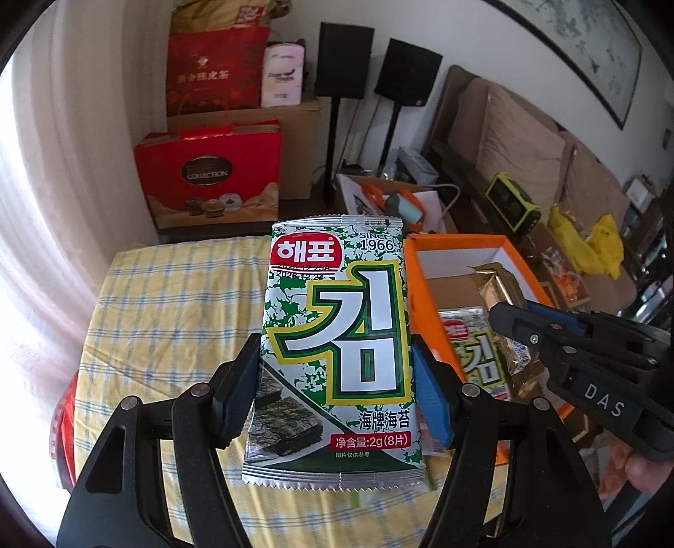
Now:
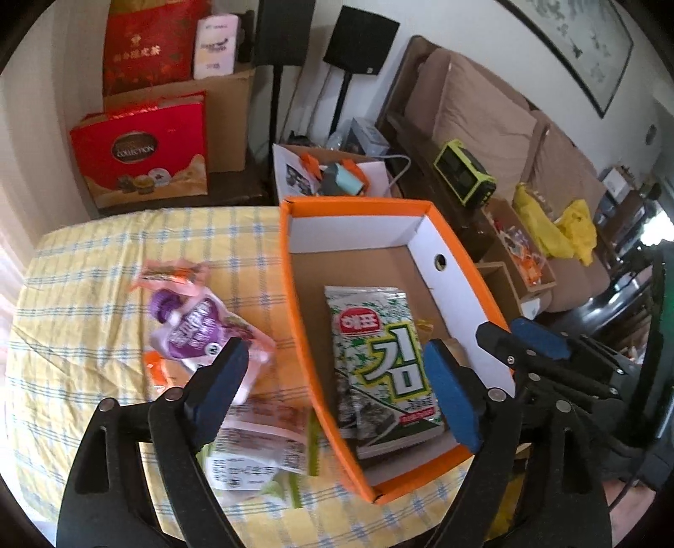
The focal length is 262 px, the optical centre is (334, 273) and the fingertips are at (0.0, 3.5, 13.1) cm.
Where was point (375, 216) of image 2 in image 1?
[463, 249]
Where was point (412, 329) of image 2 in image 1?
[490, 336]
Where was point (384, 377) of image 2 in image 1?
[474, 370]
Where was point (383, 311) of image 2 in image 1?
[470, 323]
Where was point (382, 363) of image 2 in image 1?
[472, 360]
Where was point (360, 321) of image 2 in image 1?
[455, 330]
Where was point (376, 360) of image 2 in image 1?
[468, 358]
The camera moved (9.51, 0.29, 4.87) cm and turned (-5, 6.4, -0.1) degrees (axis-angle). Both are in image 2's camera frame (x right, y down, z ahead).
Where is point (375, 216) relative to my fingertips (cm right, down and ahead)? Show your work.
Match in image 1: (463, 249)
Lens distortion: too large to triangulate
Depth by eye ≈ 27.5 cm
Right of the camera ≈ 4.4 cm
Down from the camera ≈ -6.1 cm
From the fingertips = (right, down, depth) − fingertips = (4.4, -6.1, 27.5) − (0.0, 3.5, 13.1) = (4.4, -9.6, 14.4) cm
Between the fingers? no
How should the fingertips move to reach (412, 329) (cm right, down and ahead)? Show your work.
Match in image 1: (490, 336)
Lens distortion: too large to triangulate
Depth by eye ≈ 23.2 cm
Right of the camera ≈ 7.3 cm
Down from the camera ≈ 5.2 cm
From the fingertips = (right, down, depth) − fingertips = (7.3, 5.2, 23.2) − (0.0, 3.5, 13.1) = (7.3, 1.7, 10.1) cm
Between the fingers? no
